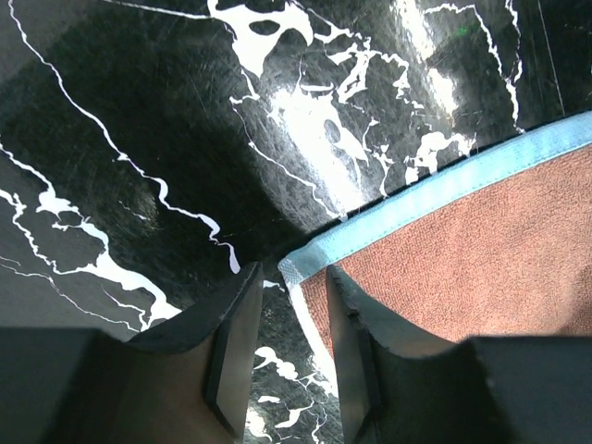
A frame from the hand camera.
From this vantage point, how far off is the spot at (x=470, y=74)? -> ~14.3 centimetres
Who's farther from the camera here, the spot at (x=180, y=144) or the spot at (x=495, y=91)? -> The spot at (x=495, y=91)
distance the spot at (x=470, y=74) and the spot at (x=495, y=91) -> ~1.5 centimetres
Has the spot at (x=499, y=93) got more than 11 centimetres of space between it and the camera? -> Yes
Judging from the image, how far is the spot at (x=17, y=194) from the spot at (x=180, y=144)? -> ~5.6 centimetres
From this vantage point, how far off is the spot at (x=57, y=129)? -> ~11.6 centimetres
